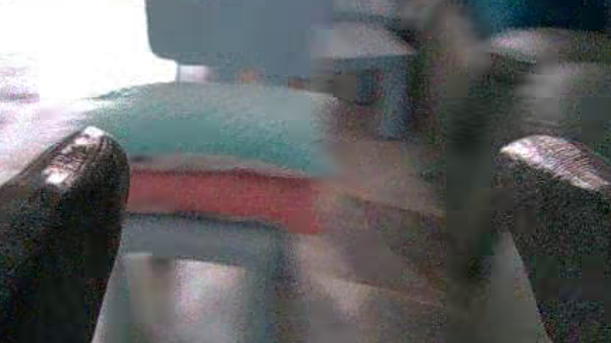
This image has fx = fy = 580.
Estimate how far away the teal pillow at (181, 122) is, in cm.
92.9
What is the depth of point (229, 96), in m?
0.960
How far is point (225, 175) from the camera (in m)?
0.909
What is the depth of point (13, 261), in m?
0.065
